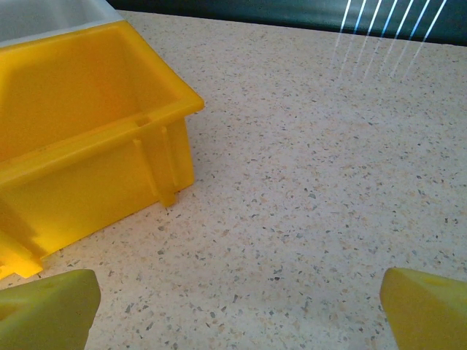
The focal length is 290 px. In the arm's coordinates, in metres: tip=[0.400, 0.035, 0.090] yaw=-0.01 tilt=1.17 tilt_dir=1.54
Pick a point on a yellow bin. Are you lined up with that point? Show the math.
Yellow bin: at (80, 145)
Where the gripper would land, going straight down: (233, 337)
Error right in the image ~ -0.073 m
Error up in the image ~ 0.062 m
Image right, in the arm's axes = (cos(yaw), sin(yaw)) = (cos(-0.01), sin(-0.01)) = (1.000, -0.010)
Image up, in the arm's axes = (-sin(yaw), cos(yaw)) = (0.010, 1.000)
Move = error right * image right + error up * image up = -0.073 * (1.000, -0.010) + 0.062 * (0.010, 1.000) = (-0.072, 0.063) m
Goal = tip + move = (0.400, 0.035) + (-0.072, 0.063) = (0.328, 0.098) m
Length of the move = sqrt((-0.072)**2 + 0.063**2) = 0.096 m
Lined up (within 0.02 m)? 0.096 >= 0.02, so no
